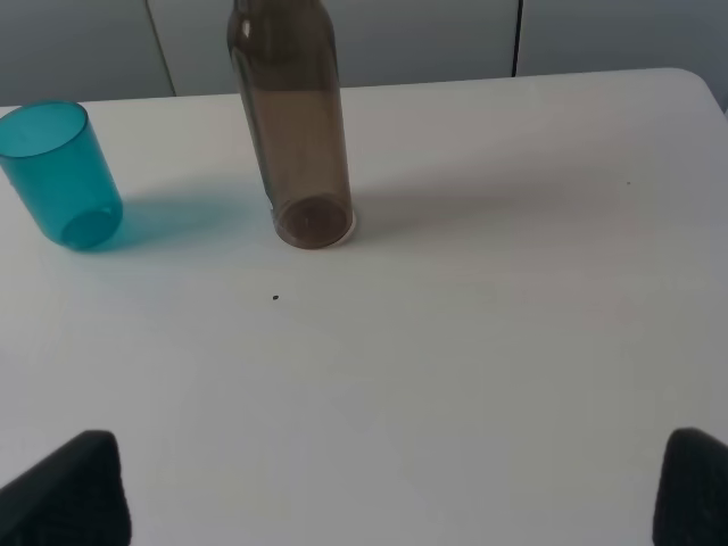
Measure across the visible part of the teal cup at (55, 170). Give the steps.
Actual size ≈ 11.5 cm
Endpoints: (29, 105), (87, 249)
Apparent size = √((87 - 29)² + (249 - 105)²) = 155 px
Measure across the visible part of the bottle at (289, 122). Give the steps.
Actual size ≈ 6.1 cm
Endpoints: (249, 127), (342, 117)
Apparent size = √((342 - 249)² + (127 - 117)²) = 94 px
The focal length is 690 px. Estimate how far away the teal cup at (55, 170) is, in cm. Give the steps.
Depth = focal length · actual size / apparent size = 690 · 11.5 / 155 = 51.2 cm
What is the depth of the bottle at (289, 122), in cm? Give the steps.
Depth = focal length · actual size / apparent size = 690 · 6.1 / 94 = 44.8 cm
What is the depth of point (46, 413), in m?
0.44
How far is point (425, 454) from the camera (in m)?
0.40
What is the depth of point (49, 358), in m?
0.47
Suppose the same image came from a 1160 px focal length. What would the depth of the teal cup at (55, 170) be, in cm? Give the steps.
Depth = focal length · actual size / apparent size = 1160 · 11.5 / 155 = 86.1 cm
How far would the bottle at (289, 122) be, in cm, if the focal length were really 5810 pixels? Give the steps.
Depth = focal length · actual size / apparent size = 5810 · 6.1 / 94 = 377.0 cm
